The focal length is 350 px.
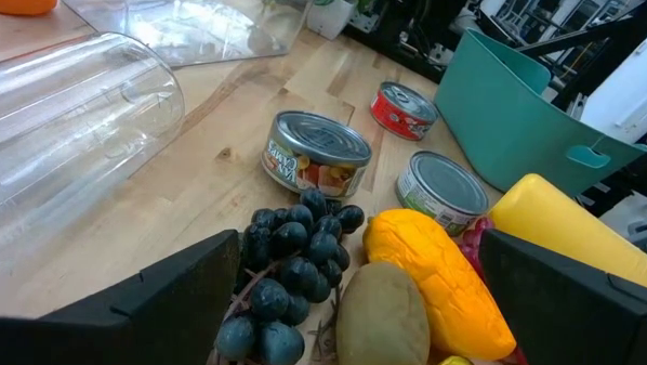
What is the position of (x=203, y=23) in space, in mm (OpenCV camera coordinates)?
(-140, -187, 411)

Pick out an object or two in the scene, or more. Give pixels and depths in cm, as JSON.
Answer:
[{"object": "dark grapes", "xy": [295, 259], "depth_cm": 18.5}]

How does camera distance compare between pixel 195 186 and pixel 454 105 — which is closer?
pixel 195 186

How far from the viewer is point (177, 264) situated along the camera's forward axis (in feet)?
0.26

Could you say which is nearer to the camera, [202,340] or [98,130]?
[202,340]

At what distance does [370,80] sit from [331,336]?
16.75 inches

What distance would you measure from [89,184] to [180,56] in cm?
19.9

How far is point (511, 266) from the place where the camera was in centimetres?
9.1

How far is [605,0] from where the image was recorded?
101.95 inches

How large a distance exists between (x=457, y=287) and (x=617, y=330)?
0.494ft

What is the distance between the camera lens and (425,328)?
18.2 centimetres

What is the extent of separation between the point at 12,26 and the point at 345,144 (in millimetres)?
289

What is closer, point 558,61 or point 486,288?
point 486,288

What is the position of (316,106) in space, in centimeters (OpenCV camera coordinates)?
(-0.8, -8.7, 40.3)

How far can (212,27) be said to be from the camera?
41.4cm

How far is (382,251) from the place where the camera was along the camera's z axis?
0.770 feet

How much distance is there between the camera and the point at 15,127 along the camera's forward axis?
0.16m

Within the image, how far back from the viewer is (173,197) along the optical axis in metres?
0.23
